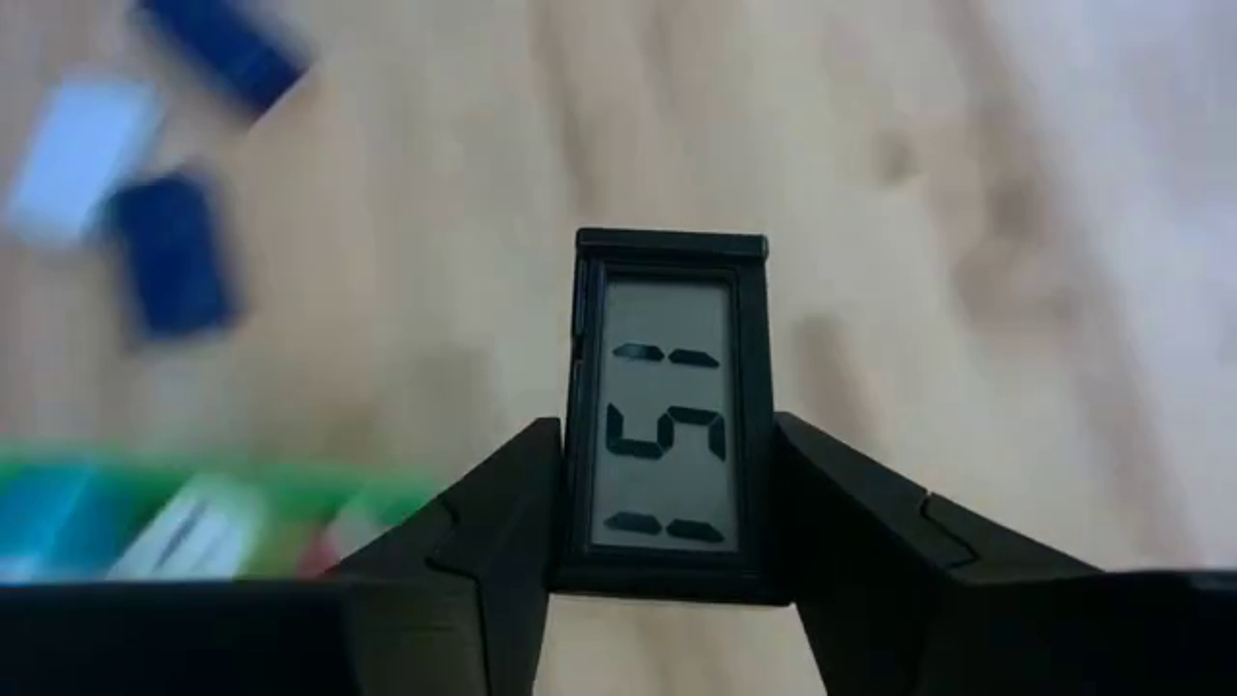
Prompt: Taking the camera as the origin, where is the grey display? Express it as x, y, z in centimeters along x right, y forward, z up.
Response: (0.7, 9.3, -1.8)

